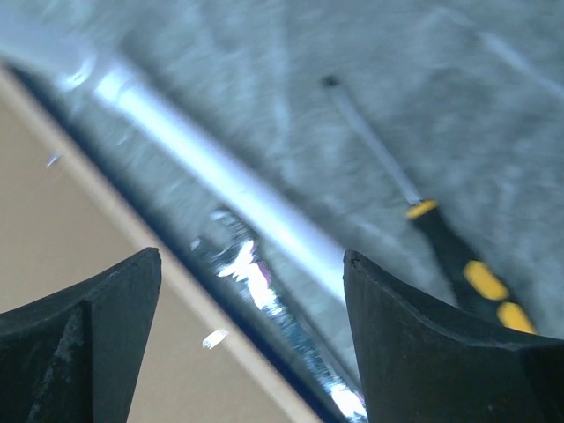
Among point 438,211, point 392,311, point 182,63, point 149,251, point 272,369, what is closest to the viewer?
point 392,311

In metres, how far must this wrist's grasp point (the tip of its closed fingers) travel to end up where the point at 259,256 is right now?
0.12

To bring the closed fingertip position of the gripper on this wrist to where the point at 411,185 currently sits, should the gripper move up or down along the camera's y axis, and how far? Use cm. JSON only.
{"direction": "up", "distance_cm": 3.4}

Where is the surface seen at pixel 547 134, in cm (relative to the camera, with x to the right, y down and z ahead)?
(14.8, -4.3, 21.9)

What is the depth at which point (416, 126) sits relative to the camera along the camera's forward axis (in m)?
0.24

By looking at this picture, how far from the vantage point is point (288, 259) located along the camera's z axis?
0.864 feet

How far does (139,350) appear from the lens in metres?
0.12

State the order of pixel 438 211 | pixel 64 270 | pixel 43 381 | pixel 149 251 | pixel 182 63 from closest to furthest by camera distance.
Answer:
pixel 43 381
pixel 149 251
pixel 438 211
pixel 182 63
pixel 64 270

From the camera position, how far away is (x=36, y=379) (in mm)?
67

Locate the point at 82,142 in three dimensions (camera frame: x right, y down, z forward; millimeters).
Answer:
(-164, -57, 305)

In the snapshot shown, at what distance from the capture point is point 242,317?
274 millimetres

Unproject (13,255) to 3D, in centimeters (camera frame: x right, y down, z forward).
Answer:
(-23.6, 3.8, 32.2)

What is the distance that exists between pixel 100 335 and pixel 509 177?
0.23 m

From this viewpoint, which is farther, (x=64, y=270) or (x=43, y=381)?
(x=64, y=270)

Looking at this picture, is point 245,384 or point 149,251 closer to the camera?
point 149,251

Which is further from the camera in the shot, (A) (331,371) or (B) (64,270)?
(B) (64,270)

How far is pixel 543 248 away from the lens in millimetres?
223

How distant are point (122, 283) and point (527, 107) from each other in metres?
0.23

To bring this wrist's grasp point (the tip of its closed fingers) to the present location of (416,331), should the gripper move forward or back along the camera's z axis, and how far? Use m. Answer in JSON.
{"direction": "back", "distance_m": 0.070}

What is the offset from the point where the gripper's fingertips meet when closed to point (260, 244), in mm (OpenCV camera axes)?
(-3, 5, 118)

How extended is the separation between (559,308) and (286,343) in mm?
165

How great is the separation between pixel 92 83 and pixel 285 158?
0.14 m

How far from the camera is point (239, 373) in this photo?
26.9 centimetres

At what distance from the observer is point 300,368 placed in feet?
0.88

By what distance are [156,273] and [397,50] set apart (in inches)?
7.67

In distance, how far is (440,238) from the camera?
22.2 cm

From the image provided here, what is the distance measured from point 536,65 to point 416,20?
0.234 feet
